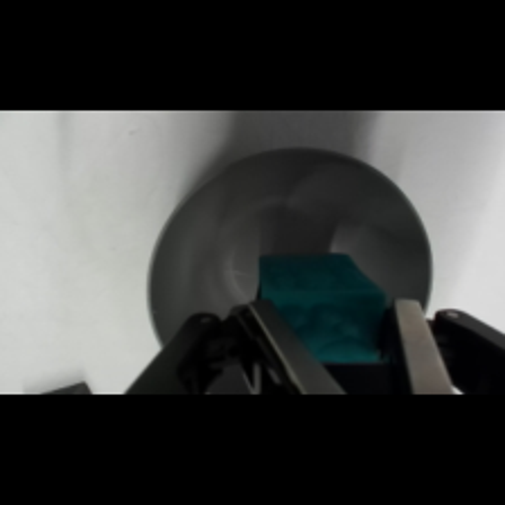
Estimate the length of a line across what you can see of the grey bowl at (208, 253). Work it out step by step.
Actual size ≈ 15.9 cm
Edges: (155, 255), (421, 220)
Apparent size = √((421 - 155)² + (255 - 220)²) = 268 px
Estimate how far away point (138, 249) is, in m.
0.213
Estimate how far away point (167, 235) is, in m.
0.158
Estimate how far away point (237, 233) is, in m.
0.212
